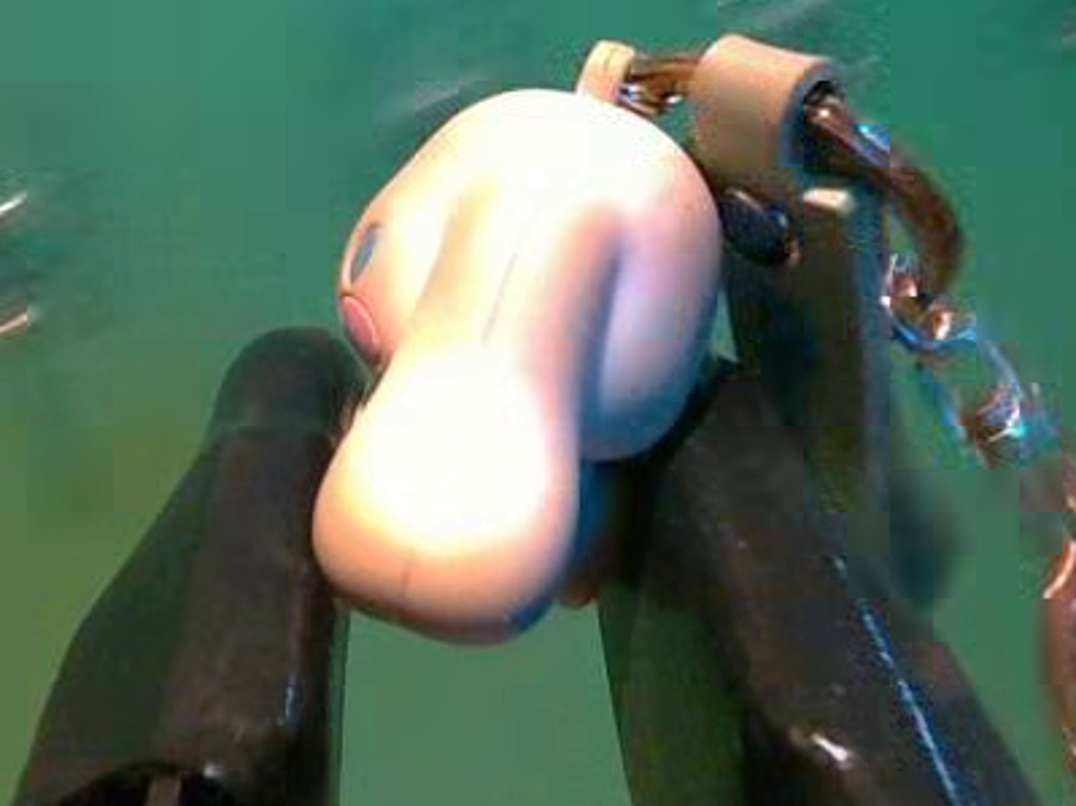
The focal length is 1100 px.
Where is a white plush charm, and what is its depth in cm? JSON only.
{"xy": [529, 270], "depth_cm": 7.3}
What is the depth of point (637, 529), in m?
0.077
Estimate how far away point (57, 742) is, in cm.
6.2
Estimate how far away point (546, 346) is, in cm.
7.1
